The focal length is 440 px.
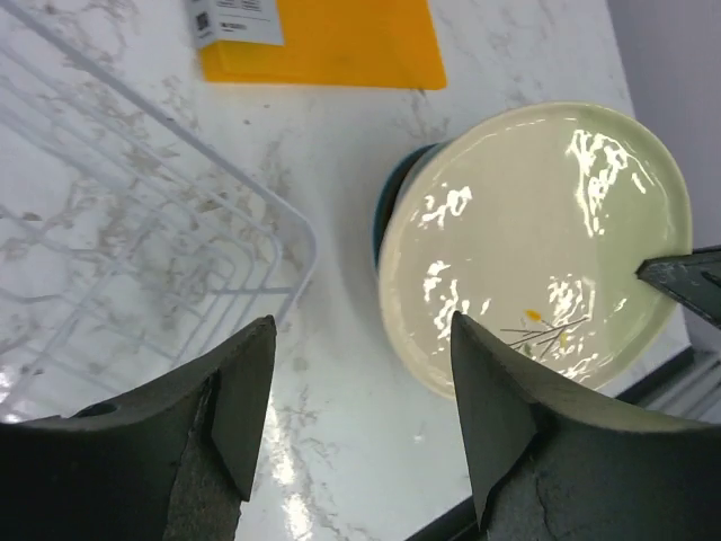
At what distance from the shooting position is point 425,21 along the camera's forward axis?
1.455ft

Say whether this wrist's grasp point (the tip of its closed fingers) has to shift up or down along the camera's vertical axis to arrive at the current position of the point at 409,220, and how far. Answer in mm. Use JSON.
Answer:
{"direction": "up", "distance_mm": 48}

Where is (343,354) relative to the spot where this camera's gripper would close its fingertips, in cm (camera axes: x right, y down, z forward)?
(-1.7, 4.7, 20.5)

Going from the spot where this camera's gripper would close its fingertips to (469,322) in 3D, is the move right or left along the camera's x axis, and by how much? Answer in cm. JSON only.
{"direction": "right", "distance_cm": 3.2}

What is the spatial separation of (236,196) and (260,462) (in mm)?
192

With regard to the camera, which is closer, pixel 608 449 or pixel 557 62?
pixel 608 449

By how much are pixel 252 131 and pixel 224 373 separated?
0.28 meters

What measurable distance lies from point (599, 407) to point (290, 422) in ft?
0.93

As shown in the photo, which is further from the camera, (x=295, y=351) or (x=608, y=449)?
(x=295, y=351)

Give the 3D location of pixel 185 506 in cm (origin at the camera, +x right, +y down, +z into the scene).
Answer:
(-3.2, 4.1, 7.7)

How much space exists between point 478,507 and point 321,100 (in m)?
0.34

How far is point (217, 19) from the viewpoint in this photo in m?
0.31

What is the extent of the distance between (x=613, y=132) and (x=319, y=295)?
0.750 ft

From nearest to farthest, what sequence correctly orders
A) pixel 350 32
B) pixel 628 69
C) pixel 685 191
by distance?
pixel 685 191 → pixel 350 32 → pixel 628 69

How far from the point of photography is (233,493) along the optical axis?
0.10 metres

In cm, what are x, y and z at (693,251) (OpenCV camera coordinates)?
(21.9, -1.4, 29.2)

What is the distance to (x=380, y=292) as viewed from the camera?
0.26 meters

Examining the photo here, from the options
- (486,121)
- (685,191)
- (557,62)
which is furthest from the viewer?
(557,62)

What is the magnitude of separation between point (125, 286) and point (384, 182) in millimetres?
224

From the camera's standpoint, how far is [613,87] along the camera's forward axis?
622 mm

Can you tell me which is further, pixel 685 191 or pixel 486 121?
pixel 685 191

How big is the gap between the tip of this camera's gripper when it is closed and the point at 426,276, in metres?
0.13

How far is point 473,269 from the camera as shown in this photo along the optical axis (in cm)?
27.8

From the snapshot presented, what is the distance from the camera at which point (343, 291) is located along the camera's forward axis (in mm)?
361

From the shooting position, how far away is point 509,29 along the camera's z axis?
0.52 meters

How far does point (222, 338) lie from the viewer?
1.014 ft

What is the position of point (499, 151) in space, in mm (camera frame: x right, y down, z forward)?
(77, -70, 256)
